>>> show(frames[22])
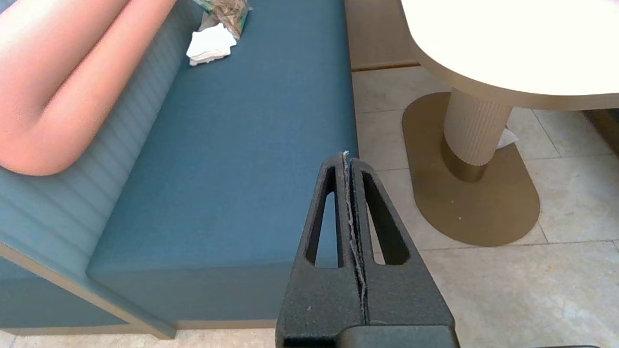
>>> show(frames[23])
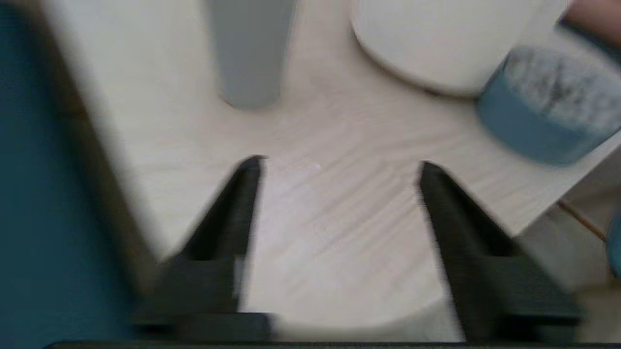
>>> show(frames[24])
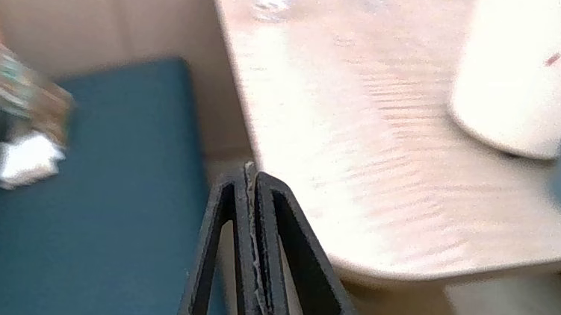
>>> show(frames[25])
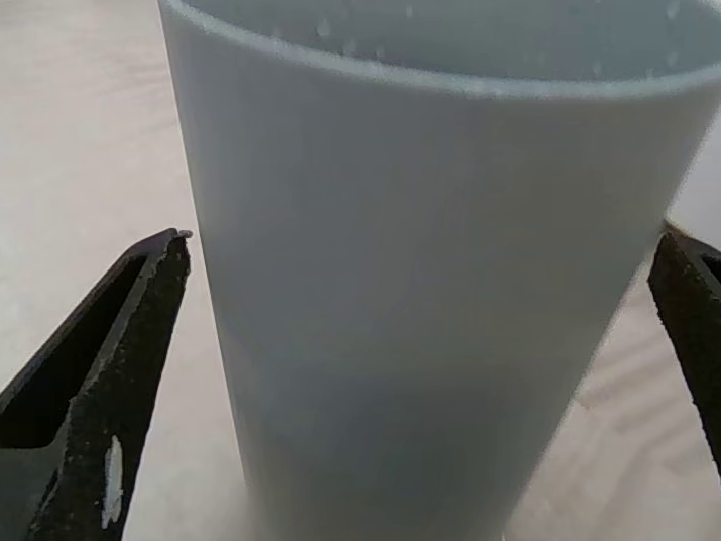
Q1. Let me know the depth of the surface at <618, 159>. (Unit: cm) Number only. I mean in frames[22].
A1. 106.8

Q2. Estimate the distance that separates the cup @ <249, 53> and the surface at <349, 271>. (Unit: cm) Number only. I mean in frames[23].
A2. 18.4

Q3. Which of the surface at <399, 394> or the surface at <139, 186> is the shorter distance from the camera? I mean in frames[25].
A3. surface at <399, 394>

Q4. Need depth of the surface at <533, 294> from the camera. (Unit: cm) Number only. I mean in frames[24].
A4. 133.4

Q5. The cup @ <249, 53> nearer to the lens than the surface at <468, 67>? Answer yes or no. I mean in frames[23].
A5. yes

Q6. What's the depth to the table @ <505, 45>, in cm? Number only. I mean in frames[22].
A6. 39.3

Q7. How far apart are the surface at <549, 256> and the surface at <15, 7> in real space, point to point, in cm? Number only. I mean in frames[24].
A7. 152.3

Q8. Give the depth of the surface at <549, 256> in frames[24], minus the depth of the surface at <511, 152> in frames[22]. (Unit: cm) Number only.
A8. -60.6

